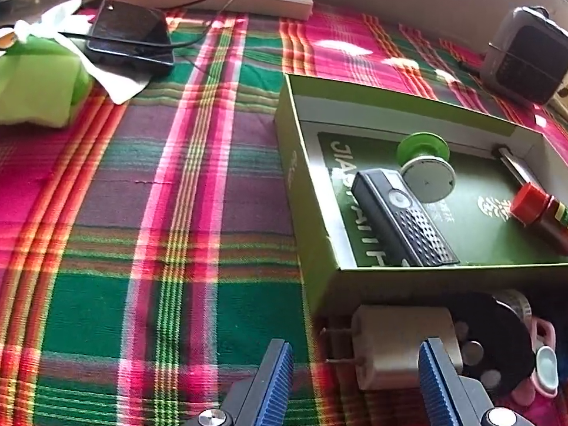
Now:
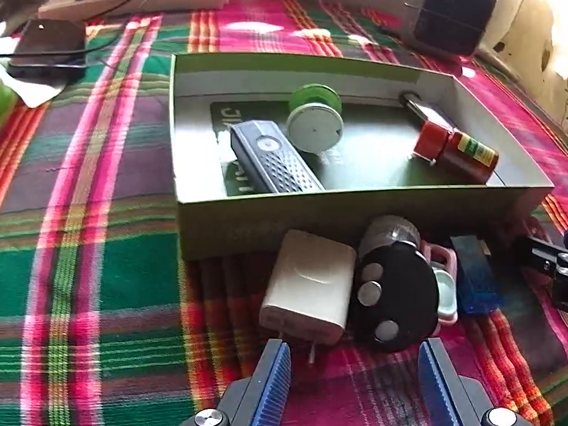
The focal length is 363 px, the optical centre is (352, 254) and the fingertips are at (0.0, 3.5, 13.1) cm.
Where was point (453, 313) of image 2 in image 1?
[555, 388]
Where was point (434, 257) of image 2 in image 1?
[538, 330]
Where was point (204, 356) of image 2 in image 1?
[337, 421]
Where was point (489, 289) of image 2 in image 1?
out of view
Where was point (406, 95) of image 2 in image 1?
[500, 149]
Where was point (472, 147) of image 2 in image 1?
[567, 217]
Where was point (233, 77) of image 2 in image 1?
[341, 107]
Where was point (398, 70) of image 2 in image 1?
[494, 122]
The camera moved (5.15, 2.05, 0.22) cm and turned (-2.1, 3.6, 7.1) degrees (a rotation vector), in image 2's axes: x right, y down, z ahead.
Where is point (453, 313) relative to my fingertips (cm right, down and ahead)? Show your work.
In image 1: (555, 388)
Lens distortion: too large to triangulate
Depth by eye ≈ 15.2 cm
Right of the camera ≈ 4.4 cm
Down from the camera ≈ 2.5 cm
From the fingertips = (right, down, depth) - fingertips = (4.4, 2.5, 15.2) - (0.0, 3.5, 13.1) = (4.4, -1.0, 2.1) cm
If I closed now, would that point be between the fingertips? no
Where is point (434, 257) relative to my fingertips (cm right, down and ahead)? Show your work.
In image 1: (538, 330)
Lens distortion: too large to triangulate
Depth by eye ≈ 17.6 cm
Right of the camera = (x - centre x) * depth / focal length = (434 - 352) * 17.6 / 363 = 4.0 cm
Down from the camera = (y - centre y) * depth / focal length = (257 - 254) * 17.6 / 363 = 0.1 cm
From the fingertips = (right, down, depth) - fingertips = (4.0, 0.1, 17.6) - (0.0, 3.5, 13.1) = (4.0, -3.4, 4.5) cm
If I closed now, would that point be between the fingertips? no
